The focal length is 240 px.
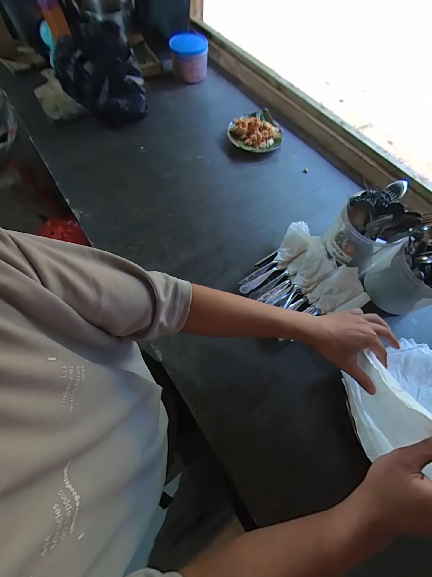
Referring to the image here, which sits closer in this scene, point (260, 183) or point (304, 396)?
point (304, 396)

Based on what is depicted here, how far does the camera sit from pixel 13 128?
4.358ft

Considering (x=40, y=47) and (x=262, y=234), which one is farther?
(x=40, y=47)

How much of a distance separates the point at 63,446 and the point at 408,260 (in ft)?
2.02

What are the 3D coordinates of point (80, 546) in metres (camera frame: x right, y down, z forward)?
(-0.121, 0.232, 0.214)

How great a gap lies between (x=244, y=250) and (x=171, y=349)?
30.6 cm

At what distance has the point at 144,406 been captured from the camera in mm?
363

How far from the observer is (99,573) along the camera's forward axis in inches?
9.03

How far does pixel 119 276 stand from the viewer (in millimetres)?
297

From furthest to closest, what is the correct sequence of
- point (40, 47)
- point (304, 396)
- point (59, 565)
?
1. point (40, 47)
2. point (304, 396)
3. point (59, 565)

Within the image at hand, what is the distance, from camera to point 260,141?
30.39 inches

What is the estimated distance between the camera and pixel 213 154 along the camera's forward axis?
778 mm

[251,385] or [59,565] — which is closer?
[59,565]

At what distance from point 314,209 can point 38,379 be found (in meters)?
0.73

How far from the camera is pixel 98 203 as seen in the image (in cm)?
69.2

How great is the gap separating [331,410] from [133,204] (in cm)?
71.7

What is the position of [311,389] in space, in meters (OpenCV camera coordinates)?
(0.194, 0.204, 0.482)

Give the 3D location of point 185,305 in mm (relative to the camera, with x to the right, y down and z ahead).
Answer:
(-45, 25, 347)

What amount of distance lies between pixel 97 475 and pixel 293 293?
0.47 metres

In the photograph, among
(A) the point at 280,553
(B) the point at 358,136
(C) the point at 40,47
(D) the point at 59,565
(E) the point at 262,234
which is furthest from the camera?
(C) the point at 40,47

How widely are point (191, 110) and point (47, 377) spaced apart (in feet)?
3.41

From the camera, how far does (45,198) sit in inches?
59.42

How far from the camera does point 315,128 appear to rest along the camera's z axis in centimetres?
78.6
